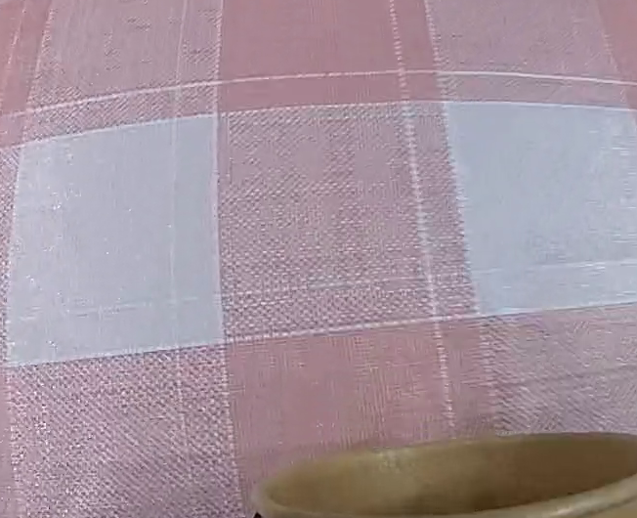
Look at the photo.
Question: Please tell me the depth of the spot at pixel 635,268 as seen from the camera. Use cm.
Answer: 18 centimeters

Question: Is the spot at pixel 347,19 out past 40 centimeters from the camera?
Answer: No

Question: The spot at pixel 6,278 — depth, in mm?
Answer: 179 millimeters

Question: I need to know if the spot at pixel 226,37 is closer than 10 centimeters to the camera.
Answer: No

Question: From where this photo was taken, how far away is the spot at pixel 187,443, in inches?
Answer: 6 inches

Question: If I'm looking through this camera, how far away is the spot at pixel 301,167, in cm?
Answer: 19 centimeters

